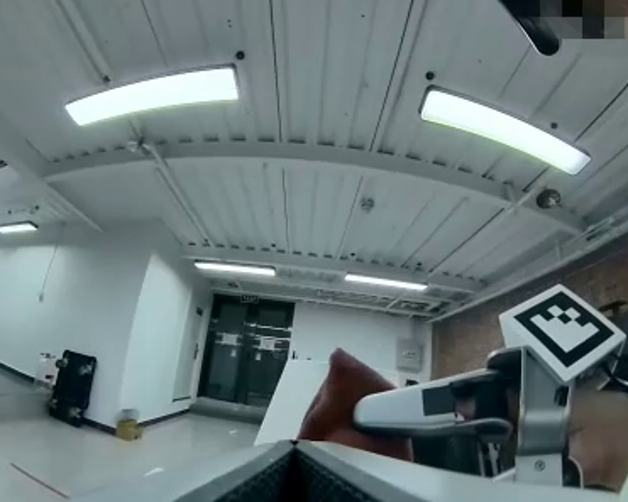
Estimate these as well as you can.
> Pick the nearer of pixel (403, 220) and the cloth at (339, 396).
The cloth at (339, 396).
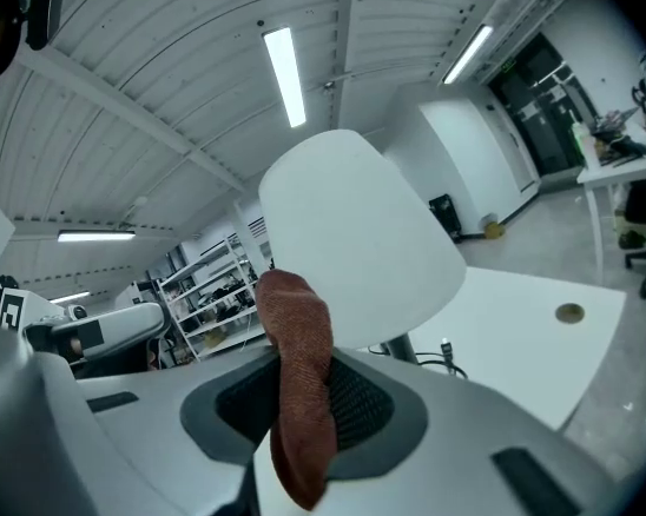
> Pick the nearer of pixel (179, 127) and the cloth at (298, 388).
The cloth at (298, 388).
